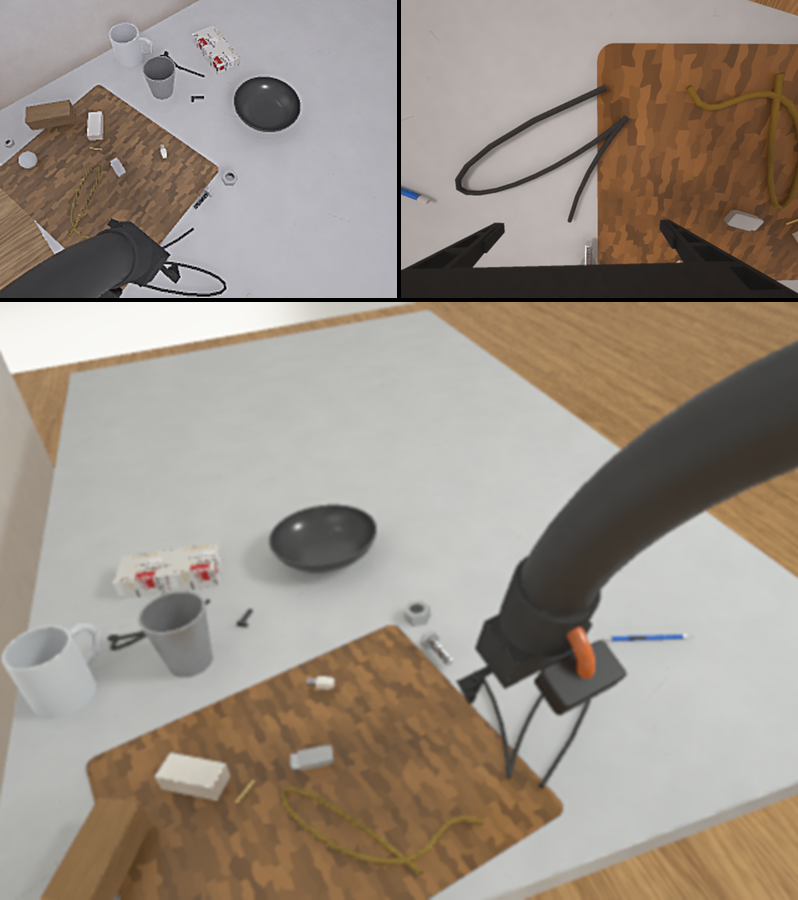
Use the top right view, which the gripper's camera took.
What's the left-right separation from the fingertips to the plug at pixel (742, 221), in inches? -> Roughly 7.7 inches right for the plug at pixel (742, 221).
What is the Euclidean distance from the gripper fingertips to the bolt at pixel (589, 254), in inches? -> It measures 6.0 inches.
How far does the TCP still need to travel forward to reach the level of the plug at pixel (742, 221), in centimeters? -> Still 9.8 centimeters.
